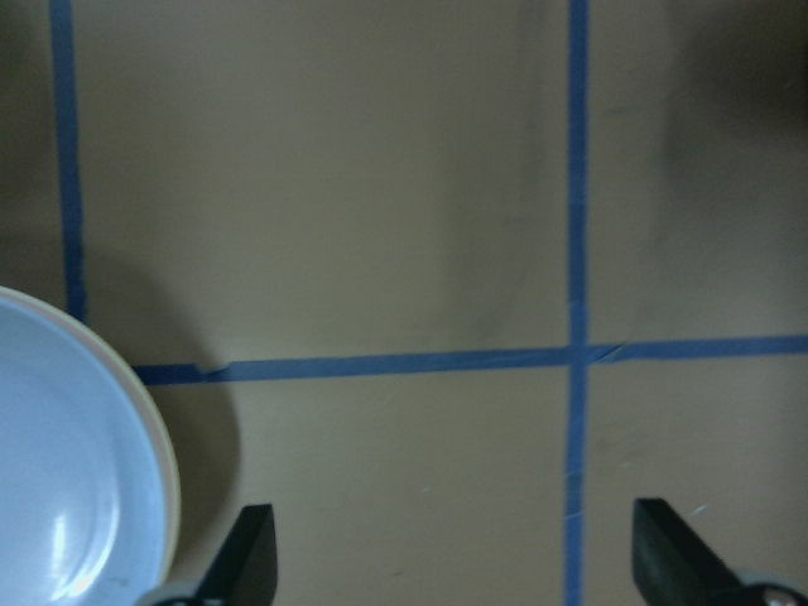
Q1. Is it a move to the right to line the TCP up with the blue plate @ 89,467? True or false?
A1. false

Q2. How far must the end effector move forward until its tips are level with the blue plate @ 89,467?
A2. 0.119 metres

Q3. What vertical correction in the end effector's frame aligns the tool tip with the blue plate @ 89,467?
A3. down by 0.035 metres

